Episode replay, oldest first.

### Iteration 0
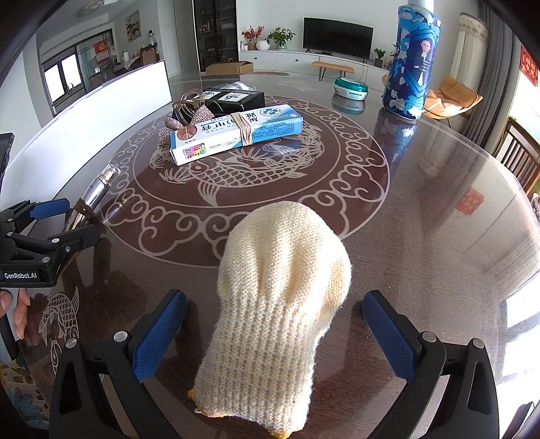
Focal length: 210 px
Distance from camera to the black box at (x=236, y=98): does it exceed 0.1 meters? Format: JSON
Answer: {"result": true}
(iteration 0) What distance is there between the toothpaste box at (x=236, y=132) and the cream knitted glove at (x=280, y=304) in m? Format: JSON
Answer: {"result_m": 0.17}
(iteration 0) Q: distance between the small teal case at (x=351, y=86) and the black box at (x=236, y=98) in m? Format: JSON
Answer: {"result_m": 0.25}

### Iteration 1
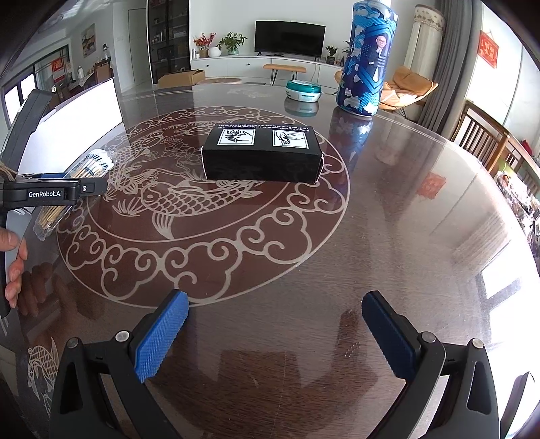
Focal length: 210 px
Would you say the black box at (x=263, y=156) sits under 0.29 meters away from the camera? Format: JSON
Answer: {"result": true}
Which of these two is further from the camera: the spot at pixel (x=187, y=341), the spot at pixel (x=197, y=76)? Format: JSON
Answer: {"result": "spot at pixel (x=197, y=76)"}
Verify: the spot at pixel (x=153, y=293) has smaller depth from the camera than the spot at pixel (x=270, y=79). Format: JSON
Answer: {"result": true}
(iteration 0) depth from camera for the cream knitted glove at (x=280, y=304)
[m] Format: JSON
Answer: {"result_m": 0.08}
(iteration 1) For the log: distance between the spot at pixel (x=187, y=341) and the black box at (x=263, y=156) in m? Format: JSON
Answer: {"result_m": 0.15}
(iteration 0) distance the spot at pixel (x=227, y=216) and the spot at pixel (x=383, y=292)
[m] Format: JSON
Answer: {"result_m": 0.12}
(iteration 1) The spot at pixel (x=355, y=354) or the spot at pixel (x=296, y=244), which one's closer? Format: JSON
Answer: {"result": "spot at pixel (x=355, y=354)"}
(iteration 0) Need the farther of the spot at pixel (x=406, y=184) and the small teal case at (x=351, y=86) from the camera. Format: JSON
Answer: {"result": "small teal case at (x=351, y=86)"}
